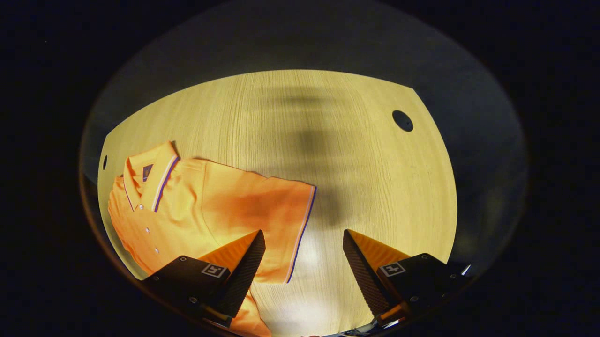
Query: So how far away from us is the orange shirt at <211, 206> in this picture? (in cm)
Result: 16.7
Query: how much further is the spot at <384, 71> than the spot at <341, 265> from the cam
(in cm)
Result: 5.7
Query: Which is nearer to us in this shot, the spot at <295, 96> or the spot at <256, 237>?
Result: spot at <256, 237>
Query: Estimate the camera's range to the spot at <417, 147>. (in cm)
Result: 22.2
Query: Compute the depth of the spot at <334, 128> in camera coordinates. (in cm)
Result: 21.0
